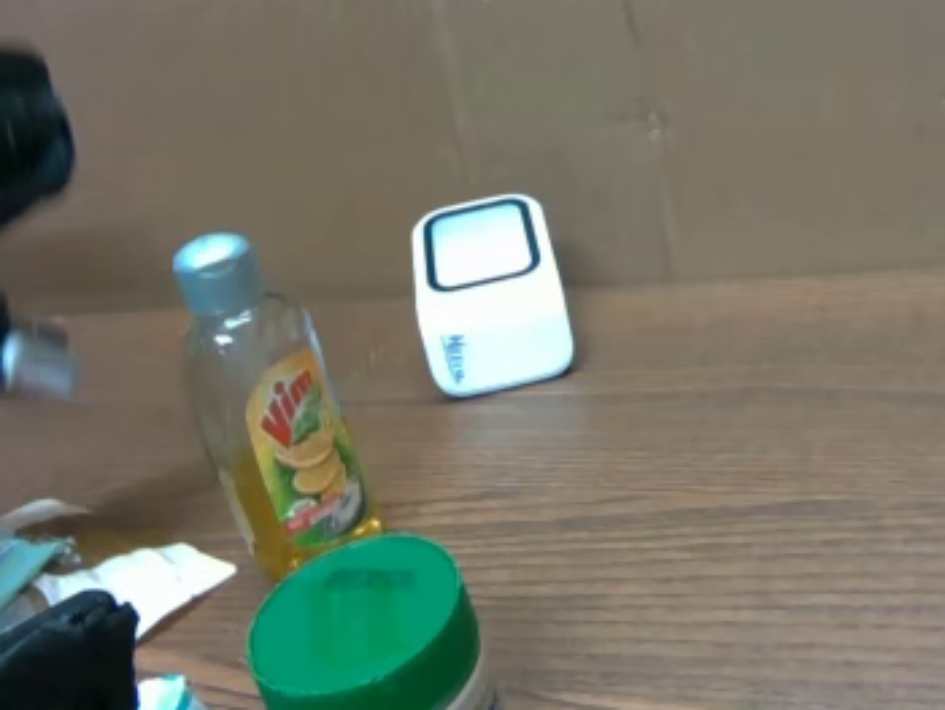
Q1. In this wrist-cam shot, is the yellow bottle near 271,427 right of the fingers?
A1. No

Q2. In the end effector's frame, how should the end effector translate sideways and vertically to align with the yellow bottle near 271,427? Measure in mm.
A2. 139 mm left / 124 mm down

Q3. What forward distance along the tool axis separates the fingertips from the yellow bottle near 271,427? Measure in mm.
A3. About 245 mm

